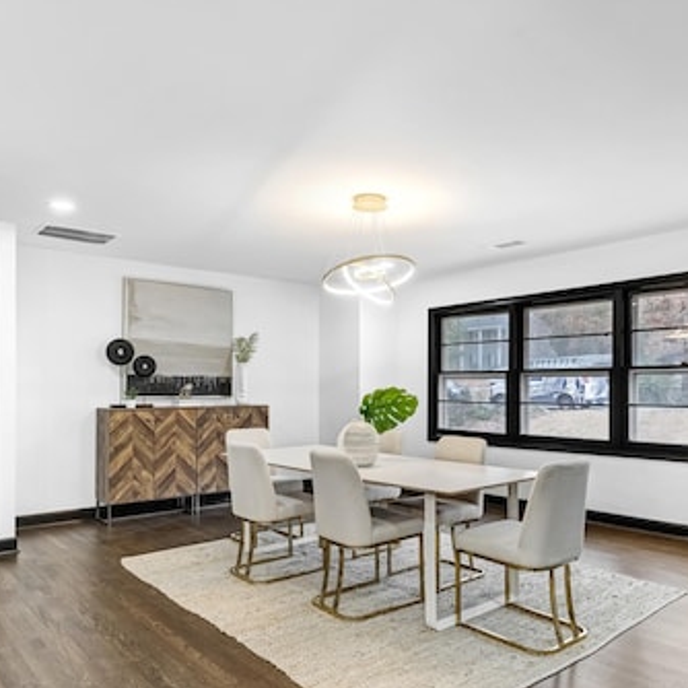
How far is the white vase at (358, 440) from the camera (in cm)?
405.1
